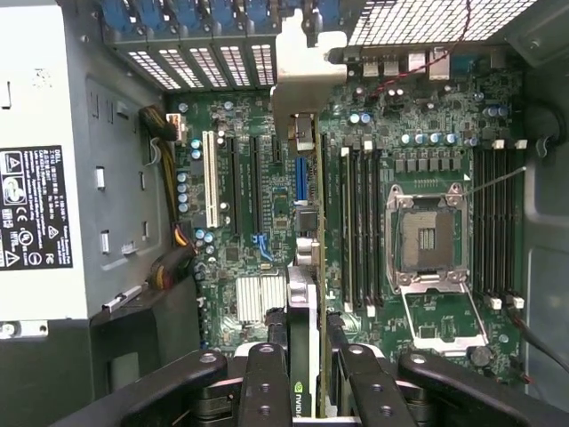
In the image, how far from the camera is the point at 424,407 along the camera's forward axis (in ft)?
0.30

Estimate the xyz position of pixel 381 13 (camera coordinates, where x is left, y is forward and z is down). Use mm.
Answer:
(-65, 230, -135)

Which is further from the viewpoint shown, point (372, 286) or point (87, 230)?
point (372, 286)

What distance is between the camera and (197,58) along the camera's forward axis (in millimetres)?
241

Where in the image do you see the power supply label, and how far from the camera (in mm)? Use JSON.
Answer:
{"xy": [31, 209], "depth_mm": 181}

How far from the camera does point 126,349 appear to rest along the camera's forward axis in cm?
20.3

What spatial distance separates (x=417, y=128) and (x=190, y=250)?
227 millimetres

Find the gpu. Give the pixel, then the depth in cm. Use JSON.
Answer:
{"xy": [302, 299], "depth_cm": 13.5}

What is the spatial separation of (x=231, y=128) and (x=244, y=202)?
2.70 inches

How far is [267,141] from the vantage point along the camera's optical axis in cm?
32.2

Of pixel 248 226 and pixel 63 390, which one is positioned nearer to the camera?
pixel 63 390

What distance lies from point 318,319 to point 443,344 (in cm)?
19.7

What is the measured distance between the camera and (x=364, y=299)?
32.4cm

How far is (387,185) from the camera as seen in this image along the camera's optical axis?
323 mm

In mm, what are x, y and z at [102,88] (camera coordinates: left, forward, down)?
(110, 211, -79)

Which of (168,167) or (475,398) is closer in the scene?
(475,398)

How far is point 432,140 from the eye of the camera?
31.2 cm

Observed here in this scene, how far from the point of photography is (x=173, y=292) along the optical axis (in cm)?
25.7

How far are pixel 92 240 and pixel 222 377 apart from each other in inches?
5.41
